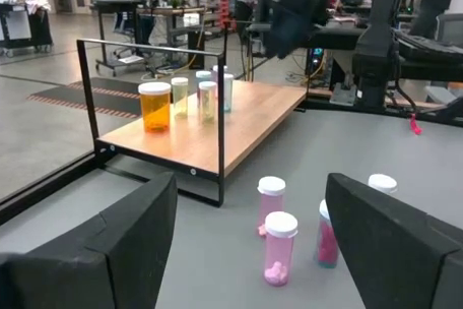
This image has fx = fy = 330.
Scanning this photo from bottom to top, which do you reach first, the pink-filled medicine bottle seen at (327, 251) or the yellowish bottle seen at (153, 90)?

The pink-filled medicine bottle.

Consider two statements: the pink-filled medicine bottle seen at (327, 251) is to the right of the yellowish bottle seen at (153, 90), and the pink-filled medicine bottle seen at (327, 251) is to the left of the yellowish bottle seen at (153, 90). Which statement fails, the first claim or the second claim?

The second claim.

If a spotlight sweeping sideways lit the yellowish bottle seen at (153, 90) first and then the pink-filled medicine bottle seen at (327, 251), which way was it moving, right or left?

Right.

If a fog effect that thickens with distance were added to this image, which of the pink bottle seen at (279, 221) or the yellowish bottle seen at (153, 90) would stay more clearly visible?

The pink bottle.

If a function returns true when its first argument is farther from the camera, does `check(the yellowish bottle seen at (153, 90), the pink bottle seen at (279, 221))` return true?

Yes.

